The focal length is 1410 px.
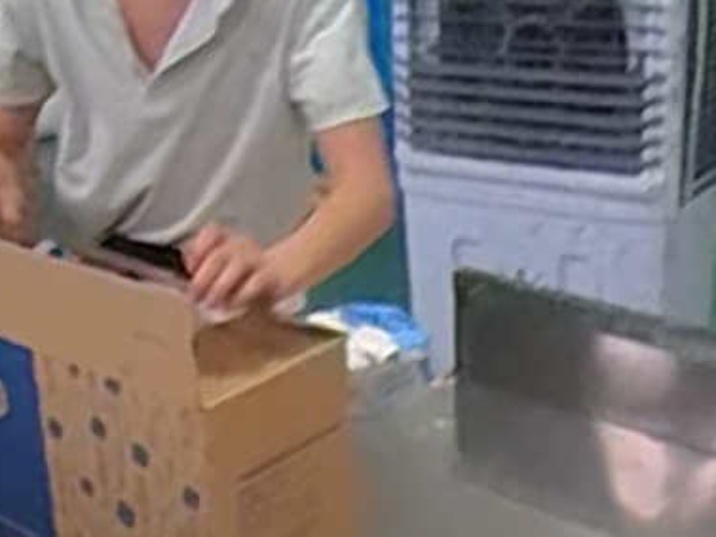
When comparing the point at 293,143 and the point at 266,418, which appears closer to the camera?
the point at 266,418

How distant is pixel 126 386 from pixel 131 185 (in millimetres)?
490

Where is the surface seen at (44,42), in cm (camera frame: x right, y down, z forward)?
(-37.6, -27.2, 168.8)

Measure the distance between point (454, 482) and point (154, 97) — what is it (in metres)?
0.79

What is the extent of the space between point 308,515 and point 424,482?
73.2 cm

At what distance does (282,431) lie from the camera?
51.75 inches

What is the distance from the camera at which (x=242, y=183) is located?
1719mm

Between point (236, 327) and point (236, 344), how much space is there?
1.6cm

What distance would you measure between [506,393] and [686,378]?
258mm

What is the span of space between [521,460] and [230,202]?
654mm

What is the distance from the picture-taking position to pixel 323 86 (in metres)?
1.61

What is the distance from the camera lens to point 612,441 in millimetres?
2118

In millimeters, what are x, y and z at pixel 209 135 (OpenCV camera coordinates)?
(-175, -157, 1669)

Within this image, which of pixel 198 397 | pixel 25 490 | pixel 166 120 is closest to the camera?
pixel 198 397

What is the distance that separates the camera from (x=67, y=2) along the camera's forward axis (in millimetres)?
1653

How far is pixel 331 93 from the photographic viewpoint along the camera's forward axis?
162.2 cm

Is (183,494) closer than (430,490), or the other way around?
(183,494)

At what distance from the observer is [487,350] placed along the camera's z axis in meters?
2.04

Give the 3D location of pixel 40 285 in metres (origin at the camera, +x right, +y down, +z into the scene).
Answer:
(-0.297, 0.015, 1.304)

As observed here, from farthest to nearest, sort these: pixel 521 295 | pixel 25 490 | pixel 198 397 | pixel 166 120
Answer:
1. pixel 521 295
2. pixel 166 120
3. pixel 25 490
4. pixel 198 397

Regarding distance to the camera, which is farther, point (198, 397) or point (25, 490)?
point (25, 490)

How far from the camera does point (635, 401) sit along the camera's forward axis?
210.3 centimetres

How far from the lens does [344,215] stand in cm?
148.7
